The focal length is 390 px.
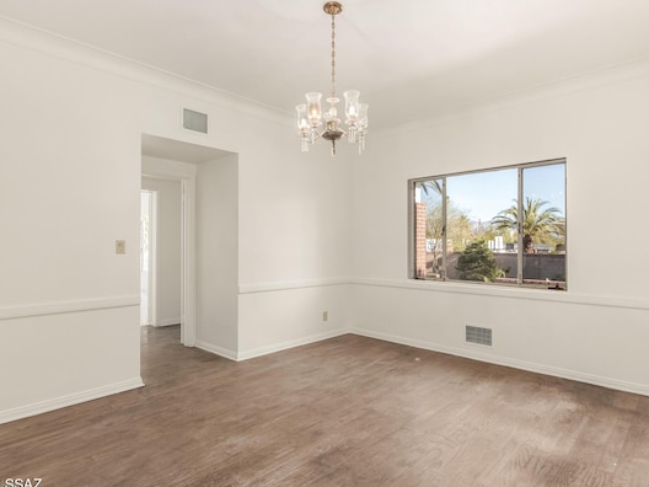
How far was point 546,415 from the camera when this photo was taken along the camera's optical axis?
3091 millimetres

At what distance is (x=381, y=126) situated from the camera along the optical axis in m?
5.45

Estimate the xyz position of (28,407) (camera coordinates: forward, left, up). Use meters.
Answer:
(3.09, 2.35, -1.31)

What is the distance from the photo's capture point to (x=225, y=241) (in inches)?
188

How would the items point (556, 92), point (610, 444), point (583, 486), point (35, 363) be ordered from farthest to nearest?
point (556, 92), point (35, 363), point (610, 444), point (583, 486)

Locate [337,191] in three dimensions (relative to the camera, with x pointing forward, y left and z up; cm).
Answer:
(579, -20, 78)

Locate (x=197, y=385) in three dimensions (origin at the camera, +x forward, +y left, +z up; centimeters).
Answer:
(378, 124, -139)

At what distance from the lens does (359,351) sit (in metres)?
4.96

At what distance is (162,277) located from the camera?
640cm

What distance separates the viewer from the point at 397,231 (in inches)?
214

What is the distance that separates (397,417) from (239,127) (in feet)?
11.6

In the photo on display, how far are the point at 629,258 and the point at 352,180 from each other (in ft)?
11.9

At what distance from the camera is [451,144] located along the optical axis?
4.87 meters

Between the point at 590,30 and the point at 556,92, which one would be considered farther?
the point at 556,92

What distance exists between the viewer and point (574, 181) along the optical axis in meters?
3.89

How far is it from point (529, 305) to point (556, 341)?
0.43m

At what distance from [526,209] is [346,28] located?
9.24 ft

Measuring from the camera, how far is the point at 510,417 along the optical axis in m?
3.05

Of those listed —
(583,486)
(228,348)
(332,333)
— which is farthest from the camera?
(332,333)

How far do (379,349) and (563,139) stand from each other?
321 cm

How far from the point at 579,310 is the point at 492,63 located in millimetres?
2576

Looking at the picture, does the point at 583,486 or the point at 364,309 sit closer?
the point at 583,486
